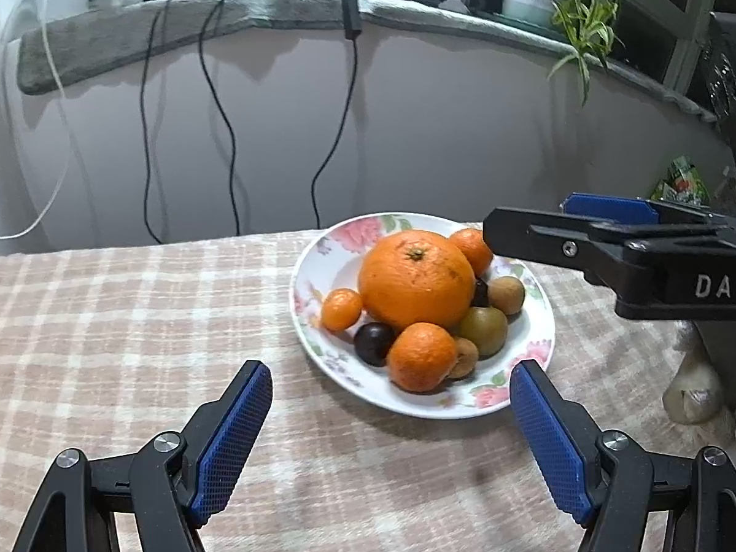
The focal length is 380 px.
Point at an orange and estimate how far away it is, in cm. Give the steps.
Pixel: (414, 276)
Edge pixels: (358, 283), (473, 275)
Apparent size = √((473 − 358)² + (283 − 275)²) = 115 px
Real size ≈ 7.0 cm
Distance from the camera = focal length × real size ÷ apparent size = 380 × 7.0 ÷ 115 = 23.1 cm
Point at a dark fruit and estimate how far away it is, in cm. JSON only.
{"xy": [372, 339], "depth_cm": 21.7}
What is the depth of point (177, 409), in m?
0.182
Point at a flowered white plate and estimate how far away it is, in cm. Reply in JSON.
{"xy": [328, 264], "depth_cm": 25.9}
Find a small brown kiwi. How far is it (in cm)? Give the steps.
Pixel: (506, 292)
Edge pixels: (507, 276), (507, 315)
Apparent size = 315 − 276 = 39 px
Real size ≈ 2.6 cm
Distance from the camera = focal length × real size ÷ apparent size = 380 × 2.6 ÷ 39 = 25.3 cm
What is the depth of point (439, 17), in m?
0.375
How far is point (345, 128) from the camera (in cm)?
45.0
